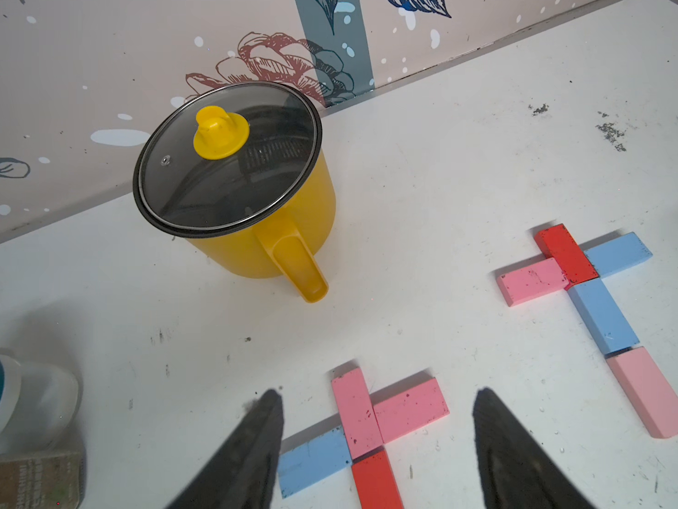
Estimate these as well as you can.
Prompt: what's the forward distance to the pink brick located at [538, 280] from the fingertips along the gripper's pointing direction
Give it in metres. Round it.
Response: 0.19 m.

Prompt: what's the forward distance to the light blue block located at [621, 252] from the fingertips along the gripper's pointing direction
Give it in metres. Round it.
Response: 0.21 m.

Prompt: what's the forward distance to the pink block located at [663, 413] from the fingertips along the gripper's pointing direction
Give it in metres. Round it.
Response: 0.10 m.

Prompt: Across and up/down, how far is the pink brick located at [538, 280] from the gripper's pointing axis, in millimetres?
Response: 162 mm to the right, 95 mm down.

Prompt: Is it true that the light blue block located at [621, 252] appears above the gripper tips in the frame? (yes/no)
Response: Yes.

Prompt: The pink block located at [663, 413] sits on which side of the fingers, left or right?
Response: Right.

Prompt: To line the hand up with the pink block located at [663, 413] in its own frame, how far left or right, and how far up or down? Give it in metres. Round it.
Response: 0.23 m to the right, 0.15 m down.

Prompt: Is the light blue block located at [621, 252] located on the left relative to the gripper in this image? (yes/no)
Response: No.

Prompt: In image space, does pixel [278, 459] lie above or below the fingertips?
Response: Below.

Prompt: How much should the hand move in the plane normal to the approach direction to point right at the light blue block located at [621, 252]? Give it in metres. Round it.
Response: 0.25 m to the right, 0.08 m down.

